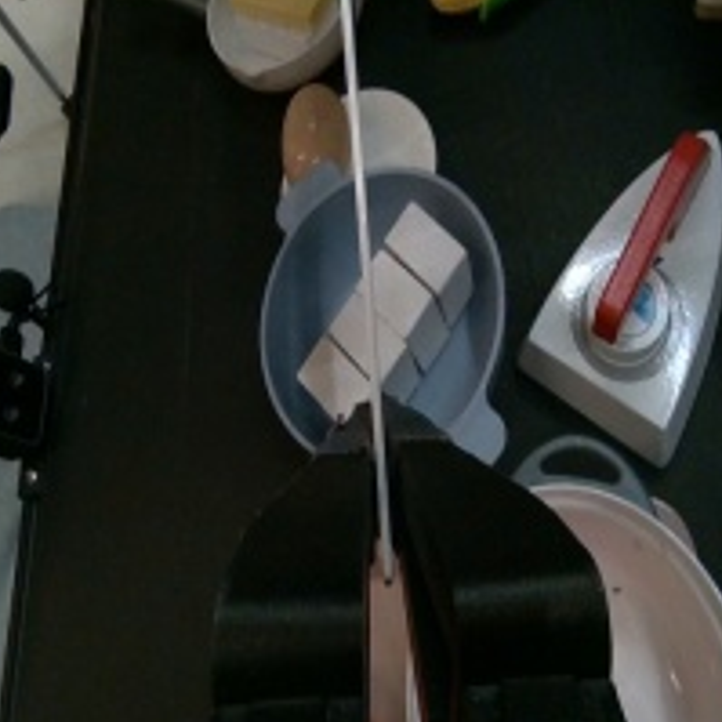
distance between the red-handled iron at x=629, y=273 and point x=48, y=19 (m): 1.65
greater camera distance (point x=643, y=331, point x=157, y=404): point x=157, y=404
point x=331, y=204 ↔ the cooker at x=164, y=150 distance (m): Cooker not found.
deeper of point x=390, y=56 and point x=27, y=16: point x=27, y=16
